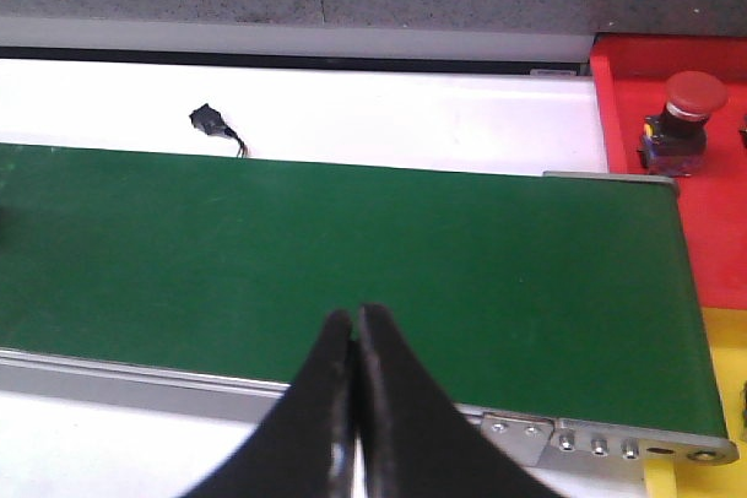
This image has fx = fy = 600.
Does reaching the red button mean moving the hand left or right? Right
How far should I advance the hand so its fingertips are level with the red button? 11.2 inches
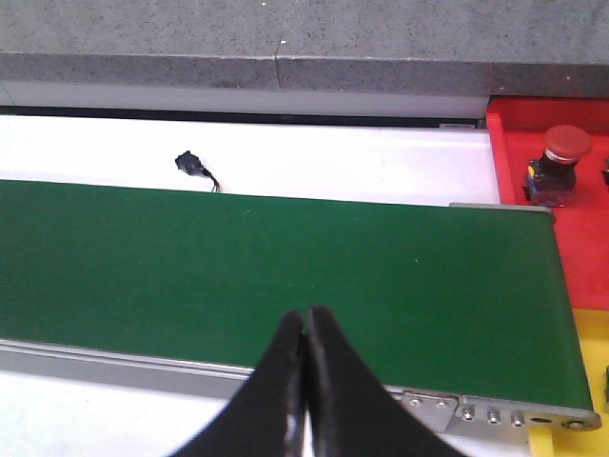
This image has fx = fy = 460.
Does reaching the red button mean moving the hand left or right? Right
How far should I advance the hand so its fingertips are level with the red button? 11.2 inches
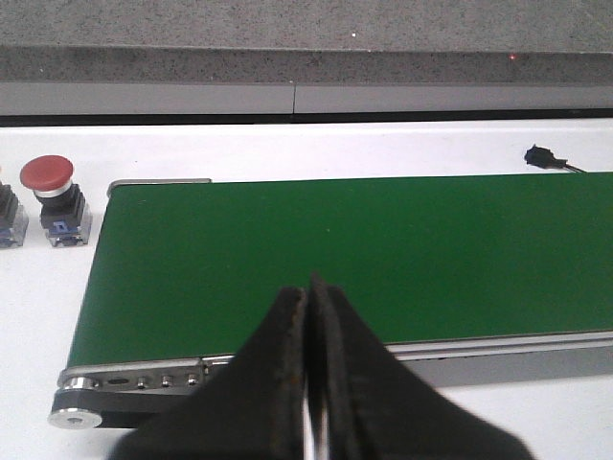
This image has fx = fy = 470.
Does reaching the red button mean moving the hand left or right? Left
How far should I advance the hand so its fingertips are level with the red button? 10.2 inches
